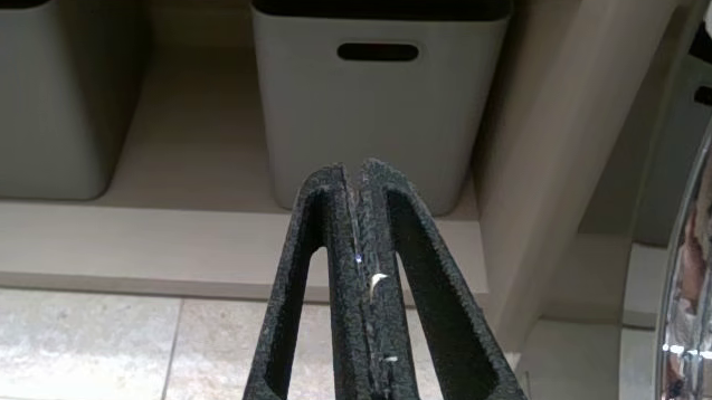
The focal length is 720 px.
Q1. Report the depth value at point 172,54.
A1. 1120 mm

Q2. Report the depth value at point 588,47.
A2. 568 mm

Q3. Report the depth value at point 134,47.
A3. 996 mm

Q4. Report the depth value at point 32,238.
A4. 873 mm

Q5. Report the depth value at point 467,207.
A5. 942 mm

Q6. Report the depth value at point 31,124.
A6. 796 mm

